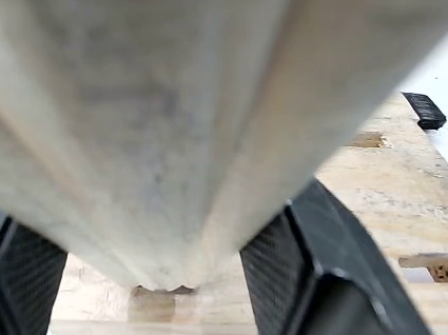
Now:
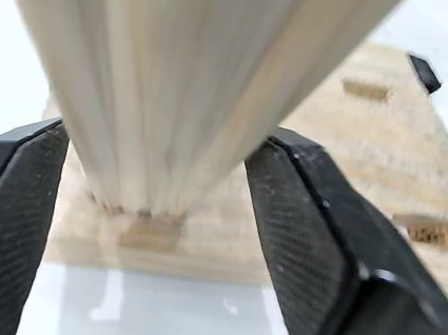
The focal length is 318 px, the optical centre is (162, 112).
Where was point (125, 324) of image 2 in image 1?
out of view
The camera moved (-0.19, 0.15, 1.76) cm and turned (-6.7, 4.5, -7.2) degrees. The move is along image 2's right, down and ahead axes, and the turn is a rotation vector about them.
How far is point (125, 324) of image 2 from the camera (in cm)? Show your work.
Match in image 1: out of view, so can't triangulate
Depth by eye ≈ 11.1 cm
